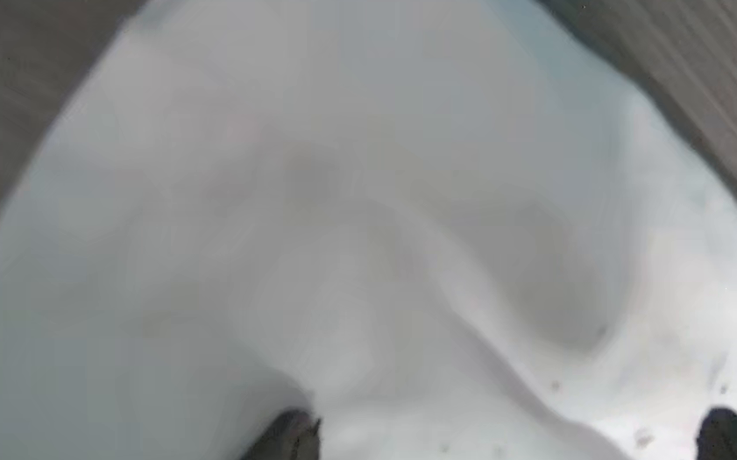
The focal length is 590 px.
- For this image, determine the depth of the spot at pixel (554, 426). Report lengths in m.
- 0.127 meters
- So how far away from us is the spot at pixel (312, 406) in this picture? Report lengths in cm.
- 11.2 centimeters
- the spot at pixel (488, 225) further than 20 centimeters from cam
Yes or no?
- no
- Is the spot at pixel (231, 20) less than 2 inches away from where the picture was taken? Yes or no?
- no
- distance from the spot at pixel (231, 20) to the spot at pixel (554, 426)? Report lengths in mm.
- 98 millimeters
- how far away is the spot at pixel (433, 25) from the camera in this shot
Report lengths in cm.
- 9.8 centimeters
